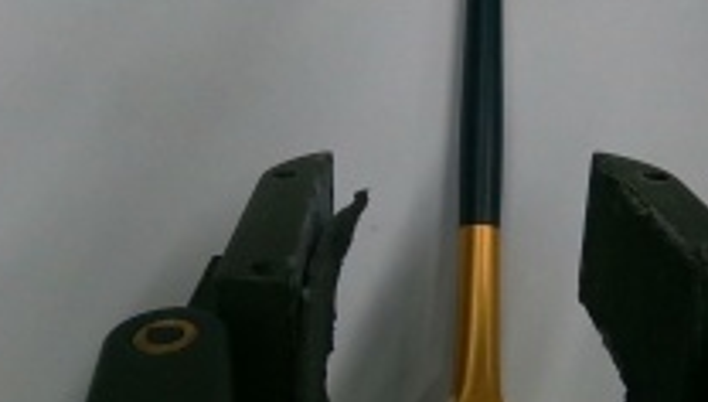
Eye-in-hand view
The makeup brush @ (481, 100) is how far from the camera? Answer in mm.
Around 137 mm.
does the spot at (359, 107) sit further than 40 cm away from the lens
No.
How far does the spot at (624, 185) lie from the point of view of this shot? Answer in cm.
Around 8.7 cm.
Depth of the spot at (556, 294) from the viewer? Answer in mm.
Around 133 mm.
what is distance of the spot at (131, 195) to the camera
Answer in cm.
Around 13.6 cm.
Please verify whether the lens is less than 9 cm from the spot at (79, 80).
No.
